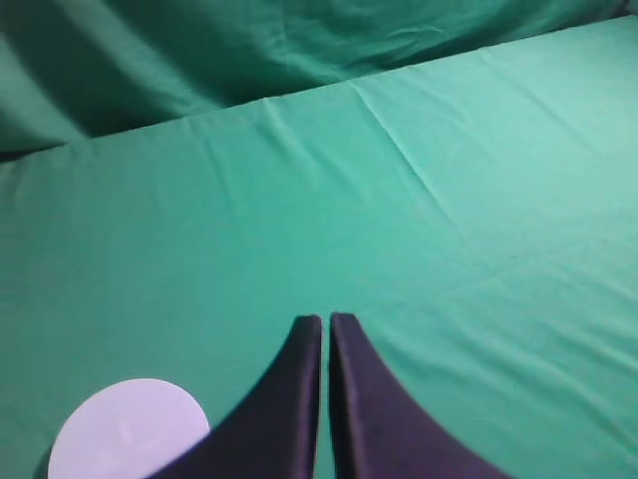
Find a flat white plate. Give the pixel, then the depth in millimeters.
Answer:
(125, 430), 390 millimeters

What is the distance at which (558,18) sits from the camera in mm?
801

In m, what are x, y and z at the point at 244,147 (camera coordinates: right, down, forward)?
(-0.095, -0.096, 0.623)

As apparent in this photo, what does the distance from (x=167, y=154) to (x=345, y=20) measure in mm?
307

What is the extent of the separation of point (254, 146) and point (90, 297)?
0.26 m

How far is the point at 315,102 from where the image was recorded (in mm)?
681

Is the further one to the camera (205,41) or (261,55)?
(261,55)

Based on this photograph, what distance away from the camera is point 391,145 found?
62.2 cm

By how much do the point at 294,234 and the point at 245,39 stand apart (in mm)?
289

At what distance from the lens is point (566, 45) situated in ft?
2.53

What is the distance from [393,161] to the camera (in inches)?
23.76

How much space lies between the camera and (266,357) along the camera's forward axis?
439mm

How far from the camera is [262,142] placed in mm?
628

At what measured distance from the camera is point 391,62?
2.505 ft

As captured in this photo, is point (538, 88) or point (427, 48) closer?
point (538, 88)

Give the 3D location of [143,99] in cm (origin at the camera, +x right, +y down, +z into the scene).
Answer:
(-23.2, -16.2, 64.8)

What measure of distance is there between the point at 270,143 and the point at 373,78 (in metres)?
0.20
